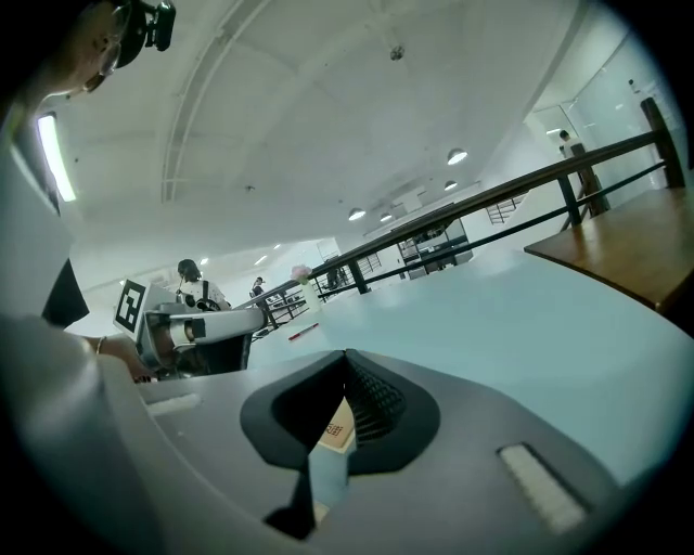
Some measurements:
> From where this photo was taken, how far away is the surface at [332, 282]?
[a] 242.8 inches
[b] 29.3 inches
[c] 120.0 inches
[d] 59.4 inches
[a] 242.8 inches
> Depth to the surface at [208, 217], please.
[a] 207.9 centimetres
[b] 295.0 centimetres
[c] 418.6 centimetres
[b] 295.0 centimetres
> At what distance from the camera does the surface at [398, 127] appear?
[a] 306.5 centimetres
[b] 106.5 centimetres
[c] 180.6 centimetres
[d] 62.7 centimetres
[a] 306.5 centimetres
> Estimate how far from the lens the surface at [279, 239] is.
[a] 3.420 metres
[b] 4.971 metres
[b] 4.971 metres
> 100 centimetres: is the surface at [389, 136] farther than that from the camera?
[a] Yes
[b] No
[a] Yes
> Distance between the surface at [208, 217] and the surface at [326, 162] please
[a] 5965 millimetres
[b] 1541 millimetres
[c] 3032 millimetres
[c] 3032 millimetres
